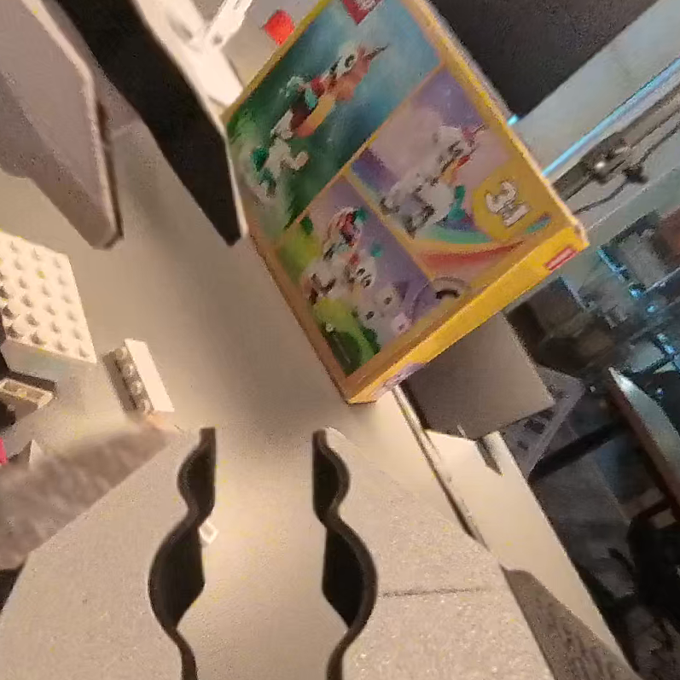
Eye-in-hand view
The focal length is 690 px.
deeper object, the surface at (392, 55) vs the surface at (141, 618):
the surface at (392, 55)
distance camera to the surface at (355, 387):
39.3 cm
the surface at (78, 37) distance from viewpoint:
18.2 cm
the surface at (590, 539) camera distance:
353.9 cm
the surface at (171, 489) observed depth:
10.6 cm
